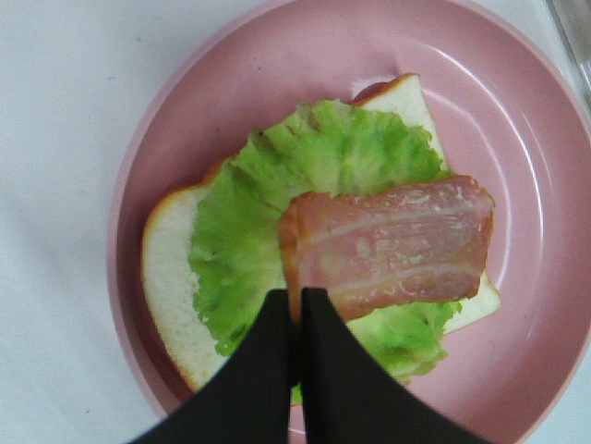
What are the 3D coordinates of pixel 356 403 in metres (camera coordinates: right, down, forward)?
(0.010, 0.030, 0.069)

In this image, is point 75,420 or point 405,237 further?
point 75,420

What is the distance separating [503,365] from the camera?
21.7 centimetres

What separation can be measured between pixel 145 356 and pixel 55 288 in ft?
0.166

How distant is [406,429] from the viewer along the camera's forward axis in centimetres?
6.1

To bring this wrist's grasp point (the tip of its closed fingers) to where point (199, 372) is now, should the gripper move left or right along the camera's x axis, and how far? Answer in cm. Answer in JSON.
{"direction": "left", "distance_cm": 3.5}

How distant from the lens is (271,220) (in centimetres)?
16.9

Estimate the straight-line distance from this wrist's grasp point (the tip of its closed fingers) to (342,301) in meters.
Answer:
0.022

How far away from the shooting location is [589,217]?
0.675 feet

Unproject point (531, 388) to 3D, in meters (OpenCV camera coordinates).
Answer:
(0.108, 0.084, 0.208)

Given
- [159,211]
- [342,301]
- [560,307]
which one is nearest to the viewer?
[342,301]

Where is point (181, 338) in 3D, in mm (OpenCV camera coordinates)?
(-41, 50, 169)

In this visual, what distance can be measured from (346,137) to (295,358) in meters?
0.094

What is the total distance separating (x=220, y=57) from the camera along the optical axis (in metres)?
0.170

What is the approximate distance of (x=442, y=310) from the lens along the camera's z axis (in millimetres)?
188

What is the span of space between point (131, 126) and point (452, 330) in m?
0.159

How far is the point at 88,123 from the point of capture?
0.607ft

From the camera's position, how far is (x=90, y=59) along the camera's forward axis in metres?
0.184

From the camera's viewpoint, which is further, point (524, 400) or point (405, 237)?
point (524, 400)

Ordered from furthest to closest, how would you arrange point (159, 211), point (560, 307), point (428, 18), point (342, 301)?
point (560, 307) > point (428, 18) > point (159, 211) > point (342, 301)

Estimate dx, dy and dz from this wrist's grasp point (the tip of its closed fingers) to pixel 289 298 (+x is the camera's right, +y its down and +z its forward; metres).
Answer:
(-0.001, -0.008, -0.011)

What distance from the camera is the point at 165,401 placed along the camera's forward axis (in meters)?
0.167

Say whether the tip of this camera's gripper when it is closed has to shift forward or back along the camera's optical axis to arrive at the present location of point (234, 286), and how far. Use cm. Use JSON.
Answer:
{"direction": "forward", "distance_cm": 4.6}

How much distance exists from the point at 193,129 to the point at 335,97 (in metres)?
0.063

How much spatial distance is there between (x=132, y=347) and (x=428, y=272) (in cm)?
10.5

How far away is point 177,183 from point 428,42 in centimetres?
12.1

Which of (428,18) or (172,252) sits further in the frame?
(428,18)
